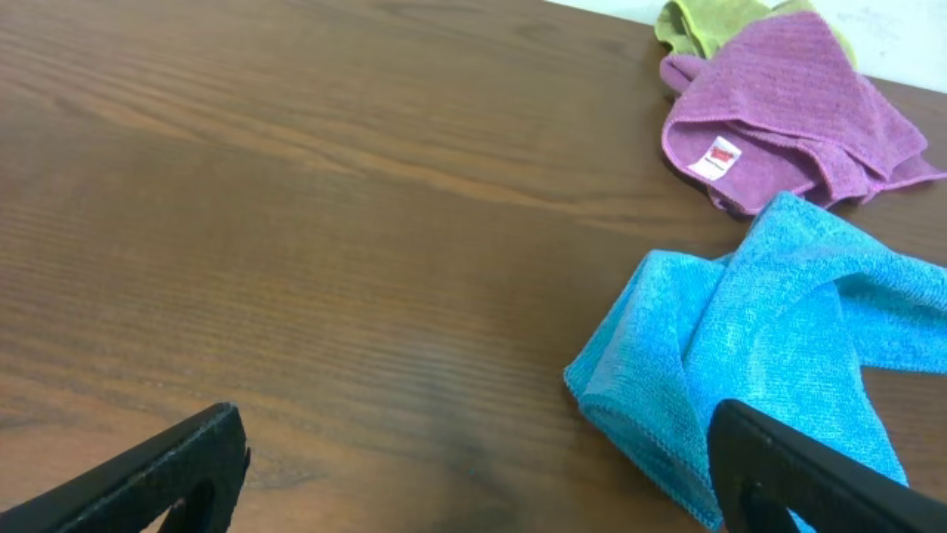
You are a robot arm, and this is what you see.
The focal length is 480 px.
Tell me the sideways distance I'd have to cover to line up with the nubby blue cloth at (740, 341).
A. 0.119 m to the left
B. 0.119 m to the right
B. 0.119 m to the right
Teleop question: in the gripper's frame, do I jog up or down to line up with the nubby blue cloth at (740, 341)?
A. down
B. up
A. down
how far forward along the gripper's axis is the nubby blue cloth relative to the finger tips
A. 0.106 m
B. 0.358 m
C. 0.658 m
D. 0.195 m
A. 0.106 m
